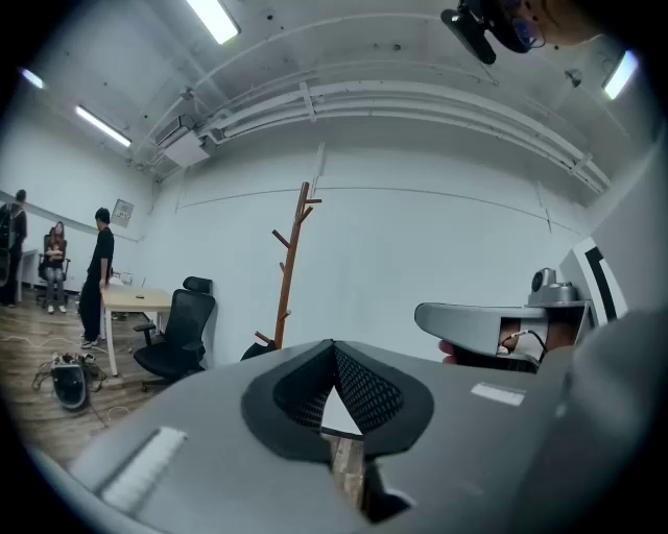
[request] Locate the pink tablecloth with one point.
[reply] I can't see the pink tablecloth here.
[request] Check whether the camera can see a coat stand. Return a boolean.
[reply] true
